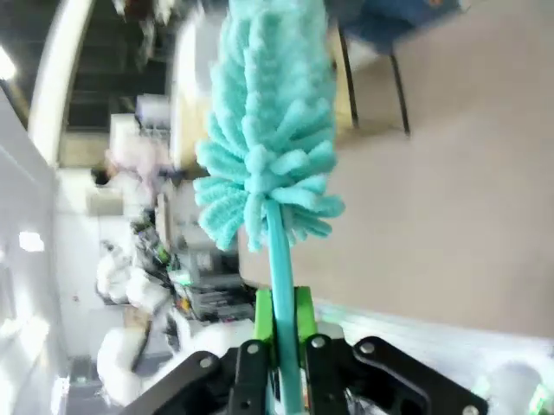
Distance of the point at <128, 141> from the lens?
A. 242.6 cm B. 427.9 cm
A.

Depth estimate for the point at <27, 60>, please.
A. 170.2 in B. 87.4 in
A.

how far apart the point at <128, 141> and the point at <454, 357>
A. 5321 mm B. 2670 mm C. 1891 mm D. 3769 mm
B.

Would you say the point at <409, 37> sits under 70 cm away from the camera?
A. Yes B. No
A.

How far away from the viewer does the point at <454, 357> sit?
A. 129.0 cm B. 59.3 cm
B.

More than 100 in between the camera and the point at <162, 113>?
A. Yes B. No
A.

